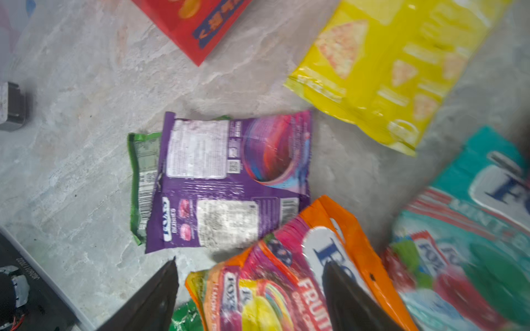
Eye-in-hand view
- A person stands opposite the camera, facing it. Is 'reach left from the face-down purple packet at (229, 184)' the right advice for getting the orange packet at (315, 272)?
- Yes.
- Does nudging the face-down purple packet at (229, 184) on its left side, as the camera sees it, move it closer or farther, relative to the yellow packet at (395, 72)?
- Closer.
- From the camera's view, which of the two is not the rightmost: the orange packet at (315, 272) or the yellow packet at (395, 72)?
- The orange packet.
